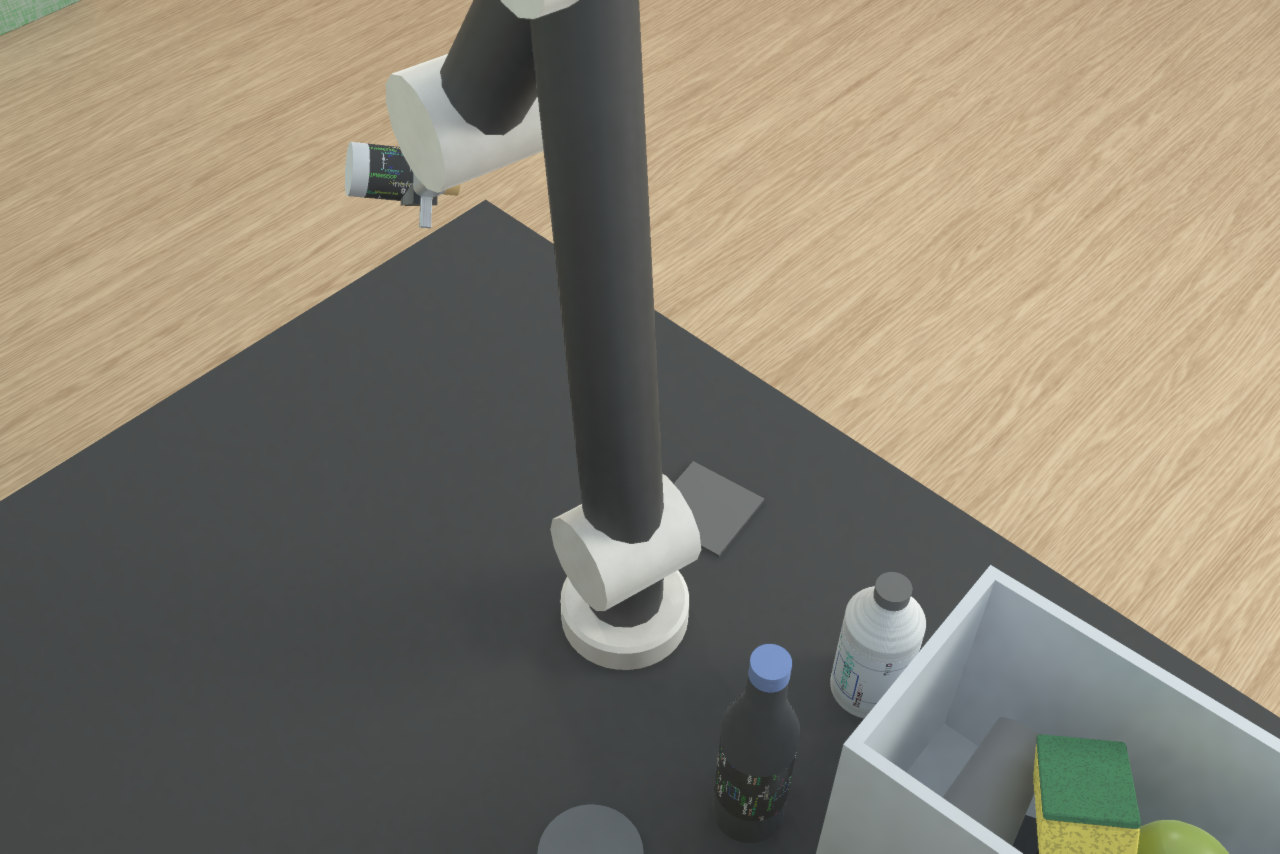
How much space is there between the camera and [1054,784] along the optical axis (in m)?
0.957

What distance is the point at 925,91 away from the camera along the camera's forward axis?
2.935 m

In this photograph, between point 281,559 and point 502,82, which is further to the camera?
point 281,559

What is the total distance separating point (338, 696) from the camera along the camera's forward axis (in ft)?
4.013

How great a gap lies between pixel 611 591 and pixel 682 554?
7.2 centimetres

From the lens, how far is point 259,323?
96.11 inches

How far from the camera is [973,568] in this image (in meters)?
1.325

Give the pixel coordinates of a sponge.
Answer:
(1084, 797)

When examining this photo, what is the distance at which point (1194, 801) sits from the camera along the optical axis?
1046 mm

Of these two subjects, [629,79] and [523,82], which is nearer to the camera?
[629,79]

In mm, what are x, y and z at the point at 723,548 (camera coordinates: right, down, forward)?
(81, 117, 1331)

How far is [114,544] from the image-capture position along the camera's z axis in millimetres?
1331

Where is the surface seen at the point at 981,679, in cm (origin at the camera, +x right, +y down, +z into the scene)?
(28.1, 20.8, 113.5)

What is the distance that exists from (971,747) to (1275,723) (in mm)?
276

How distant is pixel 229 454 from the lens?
140.8 centimetres

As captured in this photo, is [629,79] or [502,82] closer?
[629,79]

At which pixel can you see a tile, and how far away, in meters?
(716, 506), 1.365 meters

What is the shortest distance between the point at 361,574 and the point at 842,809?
1.738ft

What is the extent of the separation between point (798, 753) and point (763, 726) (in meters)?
0.191
